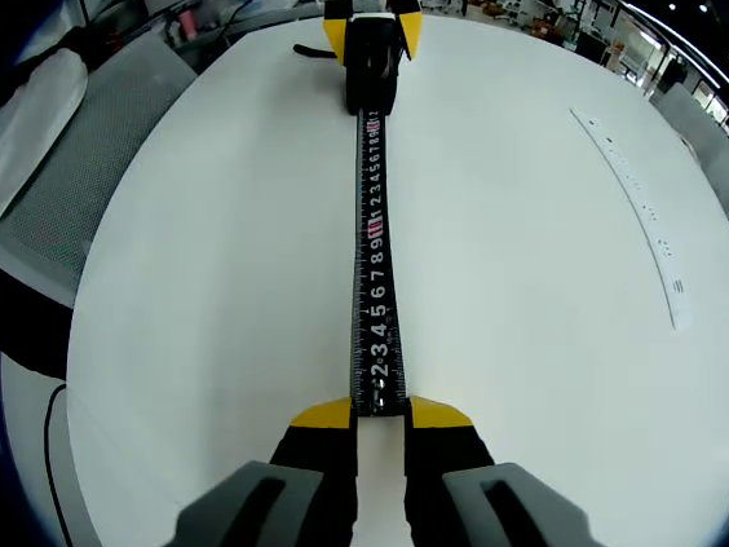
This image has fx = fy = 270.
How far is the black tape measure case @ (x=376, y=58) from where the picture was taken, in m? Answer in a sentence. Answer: From where the picture was taken, the black tape measure case @ (x=376, y=58) is about 0.166 m away.
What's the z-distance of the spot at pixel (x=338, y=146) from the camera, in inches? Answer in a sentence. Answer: The spot at pixel (x=338, y=146) is at a depth of 8.0 in.
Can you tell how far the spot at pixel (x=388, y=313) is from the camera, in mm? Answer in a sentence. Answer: Seen from the camera, the spot at pixel (x=388, y=313) lies at a depth of 131 mm.
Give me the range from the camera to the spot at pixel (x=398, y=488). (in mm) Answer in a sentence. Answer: The spot at pixel (x=398, y=488) lies at roughly 109 mm from the camera.
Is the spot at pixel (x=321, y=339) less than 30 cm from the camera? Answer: yes
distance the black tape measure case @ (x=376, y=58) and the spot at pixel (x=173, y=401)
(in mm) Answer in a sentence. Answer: Going straight from the black tape measure case @ (x=376, y=58) to the spot at pixel (x=173, y=401) covers 283 mm.
